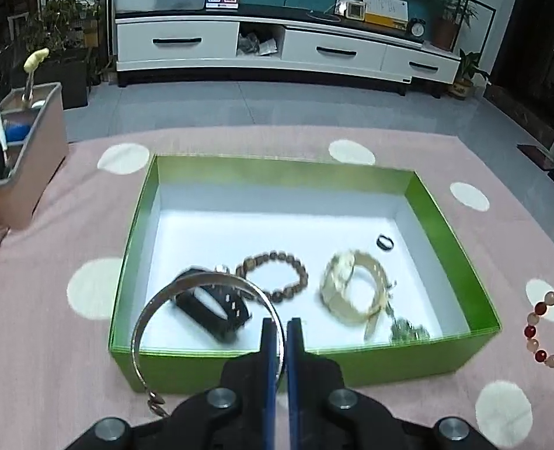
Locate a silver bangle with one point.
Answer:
(163,299)

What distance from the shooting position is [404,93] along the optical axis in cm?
205.2

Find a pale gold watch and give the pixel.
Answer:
(352, 287)

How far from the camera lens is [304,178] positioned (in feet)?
1.188

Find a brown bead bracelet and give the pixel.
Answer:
(274, 275)

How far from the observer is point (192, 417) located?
2.75 inches

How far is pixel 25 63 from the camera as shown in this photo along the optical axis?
25.8cm

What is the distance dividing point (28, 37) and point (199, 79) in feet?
3.170

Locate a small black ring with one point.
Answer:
[386, 241]

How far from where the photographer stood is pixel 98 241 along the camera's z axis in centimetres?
33.0

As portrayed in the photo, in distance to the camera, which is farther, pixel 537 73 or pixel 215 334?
pixel 537 73

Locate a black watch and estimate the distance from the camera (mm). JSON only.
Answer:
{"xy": [215, 304], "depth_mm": 257}

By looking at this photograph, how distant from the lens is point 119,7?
52.67 inches

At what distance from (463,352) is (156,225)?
30.2 cm

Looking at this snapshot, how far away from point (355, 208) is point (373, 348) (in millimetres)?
216

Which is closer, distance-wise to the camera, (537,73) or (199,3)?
(199,3)

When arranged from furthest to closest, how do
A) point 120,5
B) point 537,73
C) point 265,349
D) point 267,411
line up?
point 537,73, point 120,5, point 265,349, point 267,411

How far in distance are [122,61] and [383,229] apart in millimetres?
1635

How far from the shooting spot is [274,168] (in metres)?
0.351

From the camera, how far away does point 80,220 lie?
1.134 ft

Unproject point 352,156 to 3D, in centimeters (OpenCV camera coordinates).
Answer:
(11.1, -10.2, 51.4)

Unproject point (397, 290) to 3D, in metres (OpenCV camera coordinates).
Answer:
(0.118, 0.064, 0.334)

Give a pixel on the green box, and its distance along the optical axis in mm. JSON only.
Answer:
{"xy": [386, 370], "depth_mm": 237}
